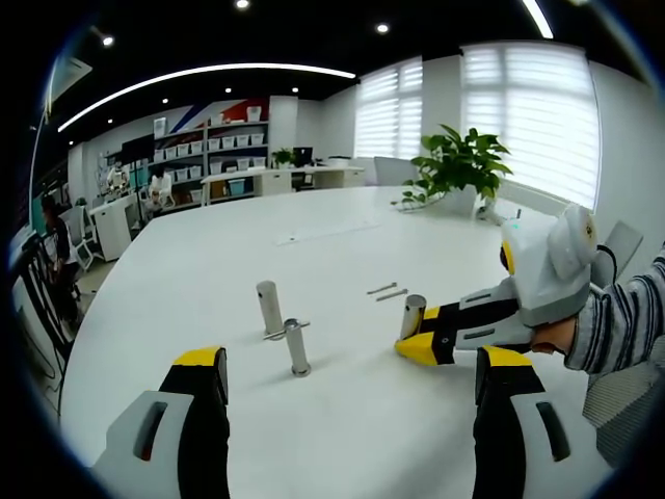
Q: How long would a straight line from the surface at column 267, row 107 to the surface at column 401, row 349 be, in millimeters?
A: Looks like 5593 mm.
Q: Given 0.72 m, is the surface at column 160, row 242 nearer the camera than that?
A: Yes
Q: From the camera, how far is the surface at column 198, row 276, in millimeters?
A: 320 mm, roughly.
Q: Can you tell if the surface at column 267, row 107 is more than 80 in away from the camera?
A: Yes
